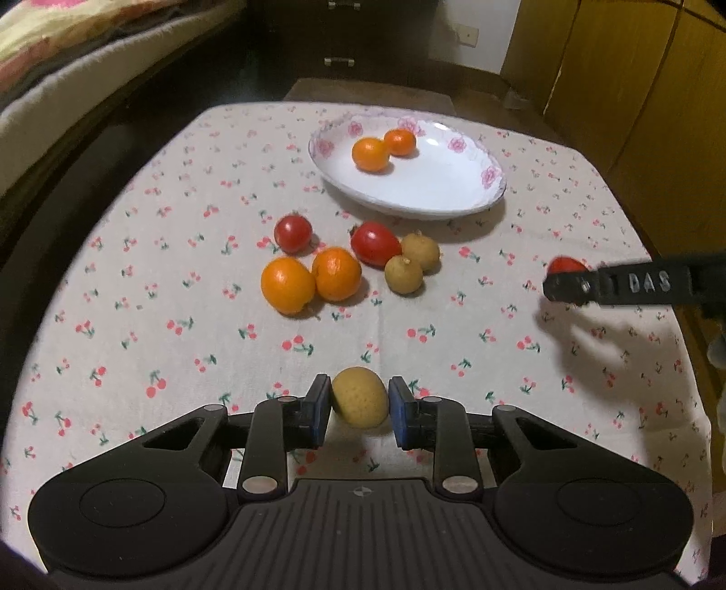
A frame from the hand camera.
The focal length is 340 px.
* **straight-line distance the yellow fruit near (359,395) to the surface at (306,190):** 0.22 metres.
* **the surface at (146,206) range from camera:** 0.26 metres.
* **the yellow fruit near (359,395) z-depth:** 0.14 metres.
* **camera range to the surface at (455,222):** 0.29 metres.
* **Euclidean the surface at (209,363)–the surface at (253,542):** 0.17 metres.
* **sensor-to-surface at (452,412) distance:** 0.10 metres.
